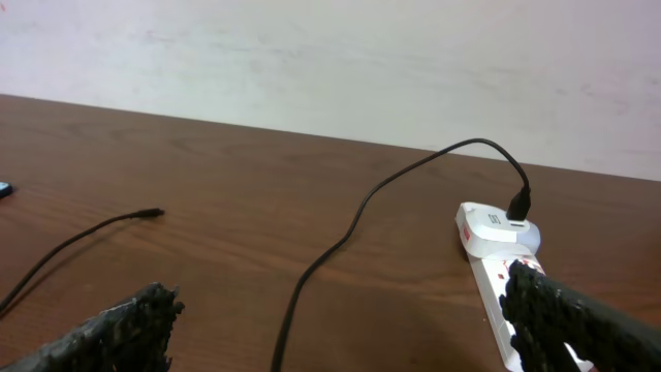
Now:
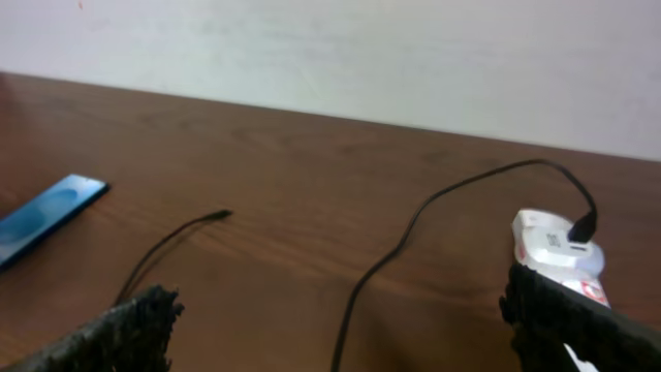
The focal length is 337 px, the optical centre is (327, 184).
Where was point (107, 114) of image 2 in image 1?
[23, 122]
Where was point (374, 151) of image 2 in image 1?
[319, 160]
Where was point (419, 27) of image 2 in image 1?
[359, 43]
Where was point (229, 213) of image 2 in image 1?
[160, 213]
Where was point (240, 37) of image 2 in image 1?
[182, 48]
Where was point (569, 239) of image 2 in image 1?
[508, 217]
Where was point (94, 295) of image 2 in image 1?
out of view
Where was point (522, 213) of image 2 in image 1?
[462, 205]
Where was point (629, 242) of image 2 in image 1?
[557, 231]
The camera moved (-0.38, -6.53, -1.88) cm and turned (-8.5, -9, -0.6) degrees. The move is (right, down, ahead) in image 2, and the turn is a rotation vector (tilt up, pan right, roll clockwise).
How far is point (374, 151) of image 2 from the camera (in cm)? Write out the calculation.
Match in image 1: (319, 160)
Lens distortion: small
Corrected for the turn = (319, 160) rotated by (8.5, 9, 0.6) degrees = (373, 108)
Shift in y = 108 - 151 = -43 px
Pixels from centre = 108 - 184 = -76 px
Depth = (focal length * move down - pixels from centre * move ahead) / shift = (337 * (-6.53) - (-76) * (-1.88)) / (-43) = (-2200.61 - 142.88) / (-43) = -2343.49 / (-43) = 54.5 cm
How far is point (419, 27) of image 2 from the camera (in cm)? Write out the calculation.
Match in image 1: (359, 43)
Lens distortion: small
Corrected for the turn = (359, 43) rotated by (8.5, 9, 0.6) degrees = (421, -25)
Shift in y = -25 - 27 = -52 px
Pixels from centre = -25 - 184 = -209 px
Depth = (focal length * move down - pixels from centre * move ahead) / shift = (337 * (-6.53) - (-209) * (-1.88)) / (-52) = (-2200.61 - 392.92) / (-52) = -2593.53 / (-52) = 49.9 cm
